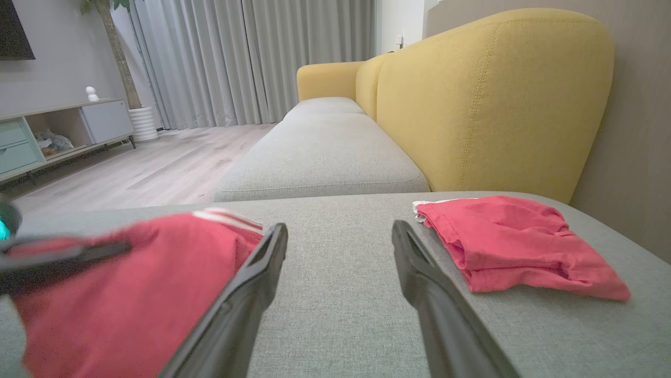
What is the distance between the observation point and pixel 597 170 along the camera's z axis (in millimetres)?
536

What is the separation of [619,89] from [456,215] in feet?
1.705

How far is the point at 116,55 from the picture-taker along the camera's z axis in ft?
8.575

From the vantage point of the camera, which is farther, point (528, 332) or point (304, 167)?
point (304, 167)

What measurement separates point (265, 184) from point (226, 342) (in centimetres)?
59.0

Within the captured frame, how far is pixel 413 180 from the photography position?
0.643 meters

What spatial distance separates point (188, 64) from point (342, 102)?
8.374 ft

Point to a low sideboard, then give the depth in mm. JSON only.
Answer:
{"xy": [105, 121], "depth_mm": 2294}

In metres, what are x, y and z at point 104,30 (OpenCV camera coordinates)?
(-2.521, -1.958, 2.654)

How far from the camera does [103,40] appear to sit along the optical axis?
2636 mm

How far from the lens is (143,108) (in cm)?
284.2

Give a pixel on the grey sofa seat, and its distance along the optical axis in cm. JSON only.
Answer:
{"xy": [320, 153], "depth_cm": 73.7}

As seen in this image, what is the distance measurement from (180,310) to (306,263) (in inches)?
5.04

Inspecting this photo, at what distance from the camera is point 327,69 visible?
260.2cm

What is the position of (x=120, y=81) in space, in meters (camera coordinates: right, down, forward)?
(-2.485, -1.482, 2.879)

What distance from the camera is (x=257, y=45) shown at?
10.666ft

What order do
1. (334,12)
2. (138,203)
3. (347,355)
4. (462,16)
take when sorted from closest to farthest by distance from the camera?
1. (347,355)
2. (462,16)
3. (138,203)
4. (334,12)

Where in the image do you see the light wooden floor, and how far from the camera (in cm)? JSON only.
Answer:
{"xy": [157, 168], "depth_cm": 200.3}

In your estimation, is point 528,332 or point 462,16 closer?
point 528,332

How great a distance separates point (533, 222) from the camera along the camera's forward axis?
0.293 m

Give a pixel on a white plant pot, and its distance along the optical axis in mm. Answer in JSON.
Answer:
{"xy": [142, 124], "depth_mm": 2871}

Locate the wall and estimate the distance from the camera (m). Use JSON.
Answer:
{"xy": [57, 52], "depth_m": 2.158}
